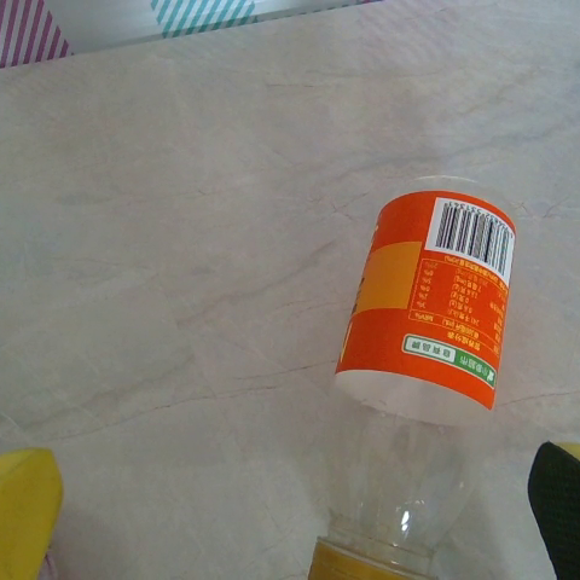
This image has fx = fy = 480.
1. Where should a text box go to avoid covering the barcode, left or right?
left
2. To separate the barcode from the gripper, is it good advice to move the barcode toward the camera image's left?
no
